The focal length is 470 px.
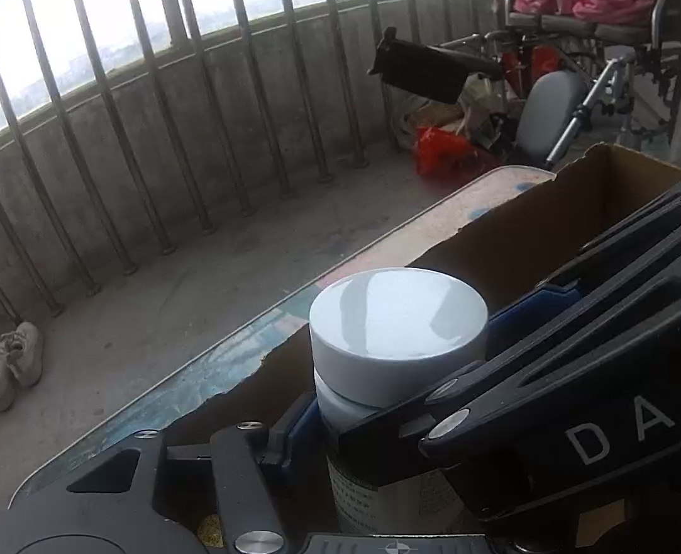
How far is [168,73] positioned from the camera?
1225 millimetres

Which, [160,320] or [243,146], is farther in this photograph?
[243,146]

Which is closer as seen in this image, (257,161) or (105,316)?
(105,316)

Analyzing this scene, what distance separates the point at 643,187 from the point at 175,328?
43.17 inches

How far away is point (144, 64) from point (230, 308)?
0.75 m

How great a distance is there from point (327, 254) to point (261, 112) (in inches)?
20.99

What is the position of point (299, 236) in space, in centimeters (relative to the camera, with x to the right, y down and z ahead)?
(-11.7, -11.5, 133.7)

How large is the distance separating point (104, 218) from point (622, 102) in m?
1.44

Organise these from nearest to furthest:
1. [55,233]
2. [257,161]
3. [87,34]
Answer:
[87,34] < [55,233] < [257,161]

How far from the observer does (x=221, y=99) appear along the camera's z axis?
133.7cm

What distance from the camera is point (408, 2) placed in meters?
1.42

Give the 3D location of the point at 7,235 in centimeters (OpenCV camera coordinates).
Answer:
(-102.2, -13.5, 117.1)

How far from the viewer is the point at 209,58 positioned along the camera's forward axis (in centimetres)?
125.5

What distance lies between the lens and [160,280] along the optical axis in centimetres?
132.4

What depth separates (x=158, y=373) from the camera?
1.02m

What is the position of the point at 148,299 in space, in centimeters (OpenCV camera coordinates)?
(-54.8, 6.0, 126.5)

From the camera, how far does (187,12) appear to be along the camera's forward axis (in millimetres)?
1152

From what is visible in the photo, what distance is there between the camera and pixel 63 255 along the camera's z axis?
129.6cm

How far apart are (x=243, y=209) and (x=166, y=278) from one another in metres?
0.35

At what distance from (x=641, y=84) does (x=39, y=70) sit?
1.64m

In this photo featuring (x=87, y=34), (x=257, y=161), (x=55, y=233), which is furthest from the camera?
(x=257, y=161)

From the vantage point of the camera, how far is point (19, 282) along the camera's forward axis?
4.074 feet

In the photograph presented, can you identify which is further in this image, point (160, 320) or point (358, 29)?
point (358, 29)
